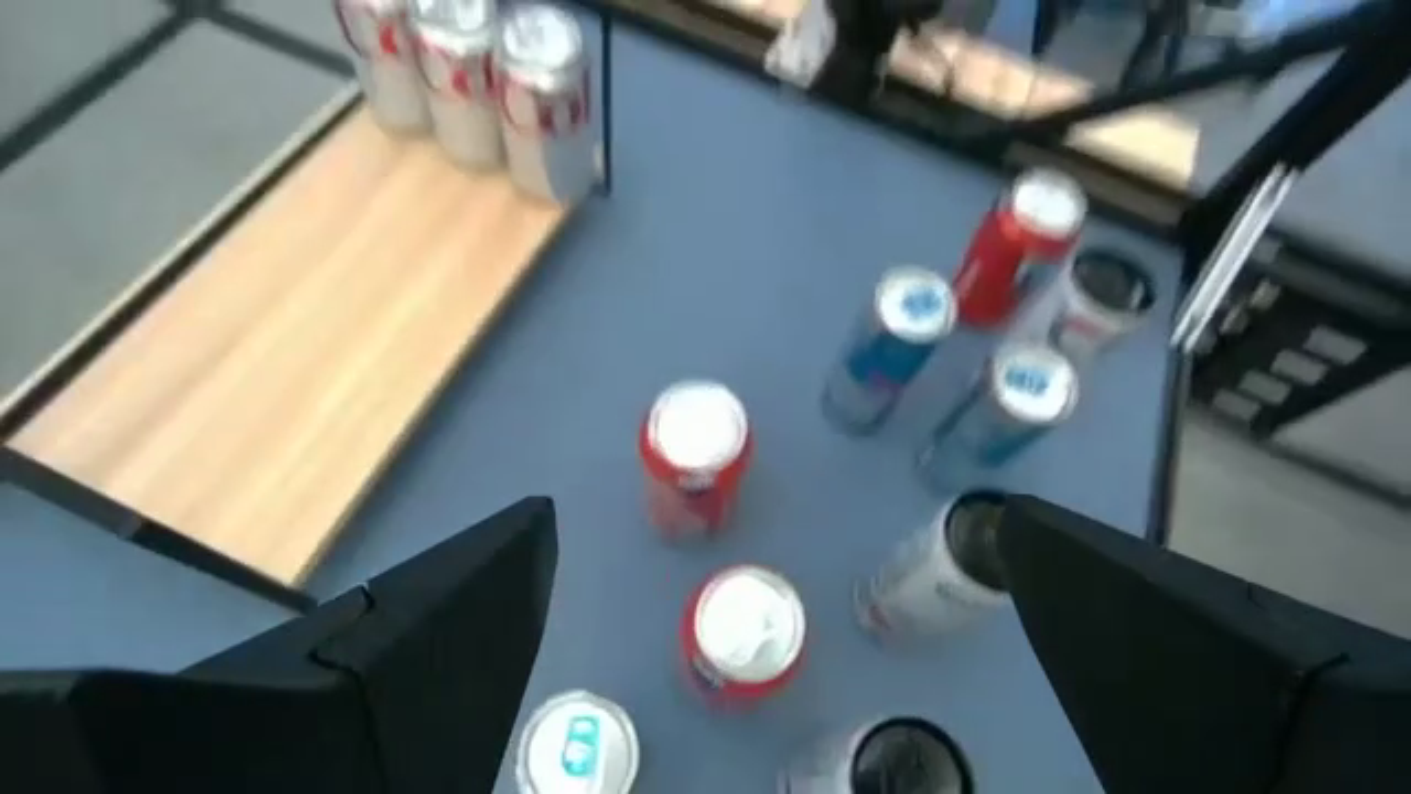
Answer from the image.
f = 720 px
Scanning upward from the bottom edge of the image, which of the silver Coke can located at 389,100 or the blue-tabbed can located at 1021,398 do you hit first? Return JSON.
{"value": "the blue-tabbed can"}
Which side of the blue-tabbed can located at 1021,398, left or right from the camera's view, can a gripper come in from sideways with no risk of bumping the silver Coke can located at 389,100? Return JSON.
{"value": "right"}
Because of the blue-tabbed can located at 1021,398, which side of the frame is the risky lane, right or left? Return JSON.
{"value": "right"}
If a printed copy of the photo were rotated by 180 degrees twice, where would the silver Coke can located at 389,100 be, right or left? Return JSON.
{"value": "left"}
